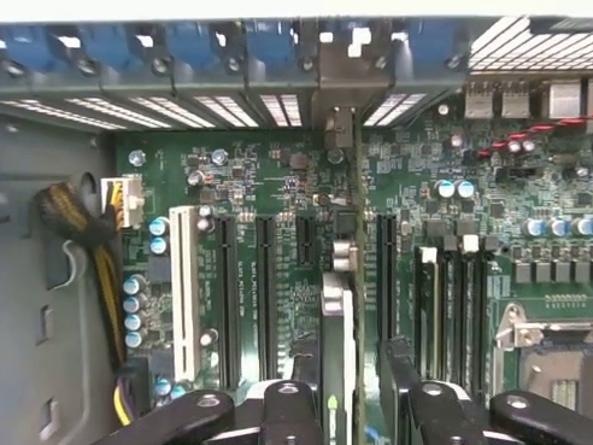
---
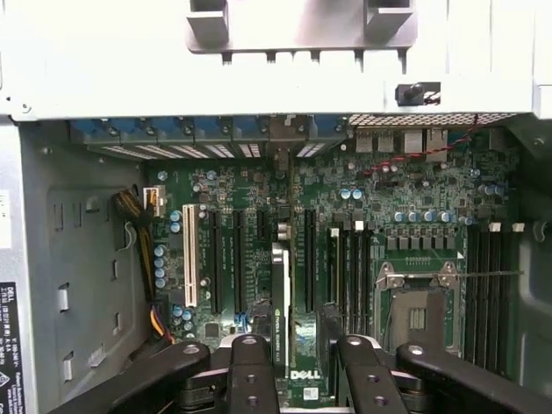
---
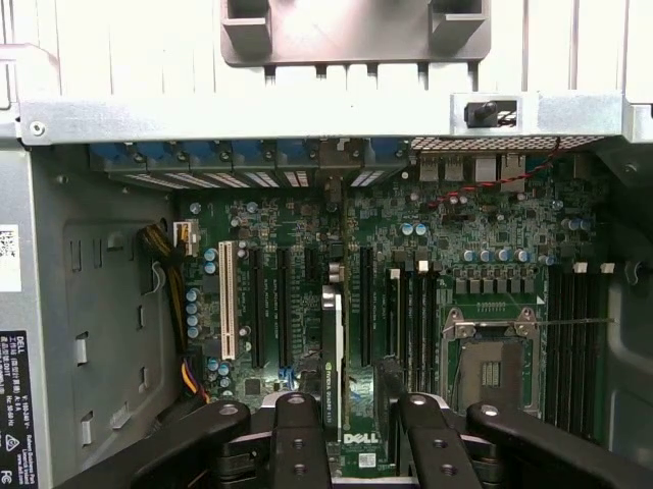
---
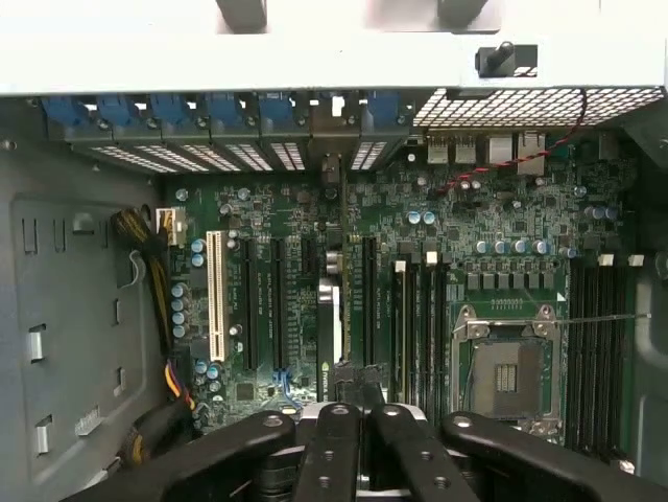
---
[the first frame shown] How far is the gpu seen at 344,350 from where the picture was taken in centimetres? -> From the lens, the gpu seen at 344,350 is about 17.6 centimeters away.
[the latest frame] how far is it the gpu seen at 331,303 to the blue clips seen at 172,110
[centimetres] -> The direct distance between the gpu seen at 331,303 and the blue clips seen at 172,110 works out to 11.5 centimeters.
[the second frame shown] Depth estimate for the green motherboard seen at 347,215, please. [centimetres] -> Measured from the camera, the green motherboard seen at 347,215 is 30.0 centimeters away.
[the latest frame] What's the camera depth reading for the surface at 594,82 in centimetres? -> The distance from the camera to the surface at 594,82 is 12.9 centimeters.
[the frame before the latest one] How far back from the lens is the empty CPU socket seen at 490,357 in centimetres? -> The camera is separated from the empty CPU socket seen at 490,357 by 30.6 centimeters.
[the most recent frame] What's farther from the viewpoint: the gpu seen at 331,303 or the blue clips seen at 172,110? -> Of the gpu seen at 331,303 and the blue clips seen at 172,110, the more distant from the viewpoint is the gpu.
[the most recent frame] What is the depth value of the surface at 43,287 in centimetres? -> From the lens, the surface at 43,287 is about 16.7 centimeters away.
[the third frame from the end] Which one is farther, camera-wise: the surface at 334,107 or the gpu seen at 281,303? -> Between the surface at 334,107 and the gpu seen at 281,303, the one lying at greater depth is the gpu seen at 281,303.
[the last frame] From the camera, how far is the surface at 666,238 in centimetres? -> Measured from the camera, the surface at 666,238 is 26.1 centimeters away.
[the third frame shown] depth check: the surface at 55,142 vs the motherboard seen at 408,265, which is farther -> For the surface at 55,142 versus the motherboard seen at 408,265, the deeper object is the motherboard seen at 408,265.
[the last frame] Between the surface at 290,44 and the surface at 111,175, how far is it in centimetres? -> The estimated distance from the surface at 290,44 to the surface at 111,175 is 14.3 centimeters.
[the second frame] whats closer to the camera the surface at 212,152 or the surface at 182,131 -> When the surface at 212,152 and the surface at 182,131 are compared by distance to the camera, the closer is the surface at 182,131.
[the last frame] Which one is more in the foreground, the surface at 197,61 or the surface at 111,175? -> From the camera's viewpoint, the closer of the surface at 197,61 and the surface at 111,175 is the surface at 197,61.
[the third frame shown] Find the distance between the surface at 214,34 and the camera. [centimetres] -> The camera's distance to the surface at 214,34 comes out to 31.2 centimeters.
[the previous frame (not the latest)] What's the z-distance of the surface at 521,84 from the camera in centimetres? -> The estimated depth of the surface at 521,84 from the camera is 31.5 centimeters.
